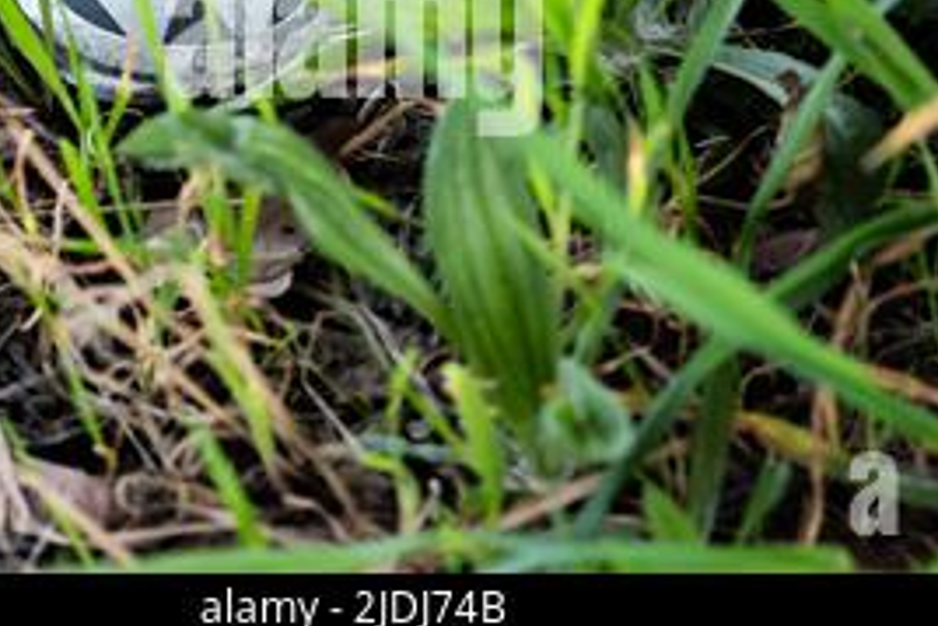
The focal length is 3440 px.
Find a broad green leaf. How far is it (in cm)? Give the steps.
Location: (491, 260)
Edge pixels: (453, 106), (526, 421)
Apparent size = sqrt((526 - 453)^2 + (421 - 106)^2) = 323 px
Physical size ≈ 4.1 cm
Depth = focal length * physical size / apparent size = 3440 * 4.1 / 323 = 43.7 cm
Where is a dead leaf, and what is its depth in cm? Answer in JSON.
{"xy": [15, 484], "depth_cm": 46.6}
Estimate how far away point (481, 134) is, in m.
0.45
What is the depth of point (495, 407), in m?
0.45
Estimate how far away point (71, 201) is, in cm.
47.5
